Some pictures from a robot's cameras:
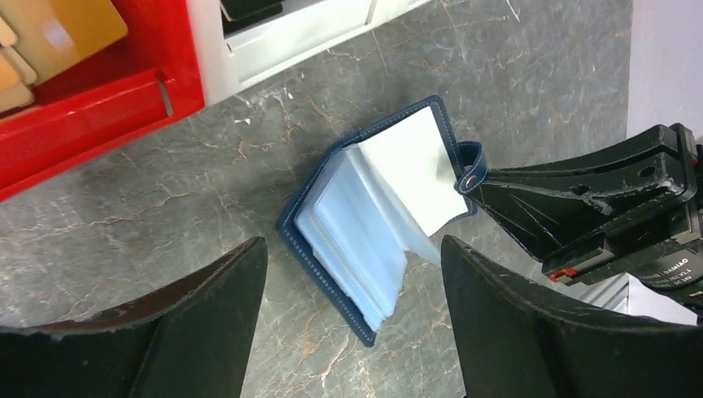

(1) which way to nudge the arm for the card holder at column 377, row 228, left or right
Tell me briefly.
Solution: Should be right.
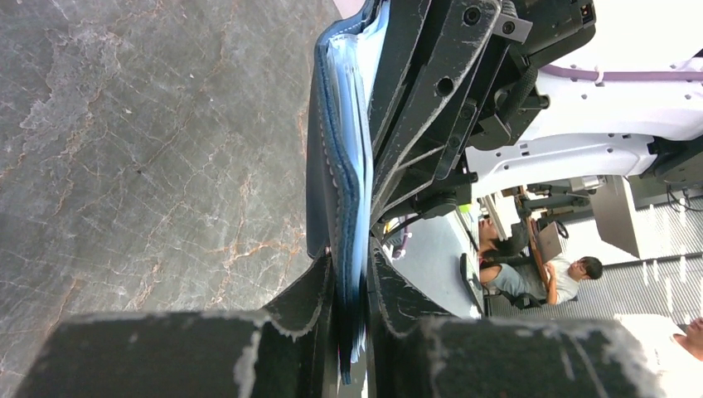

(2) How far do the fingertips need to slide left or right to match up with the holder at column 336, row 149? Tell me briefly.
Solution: Roughly 4 mm to the left.
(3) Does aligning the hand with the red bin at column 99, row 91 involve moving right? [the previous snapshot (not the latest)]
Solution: No.
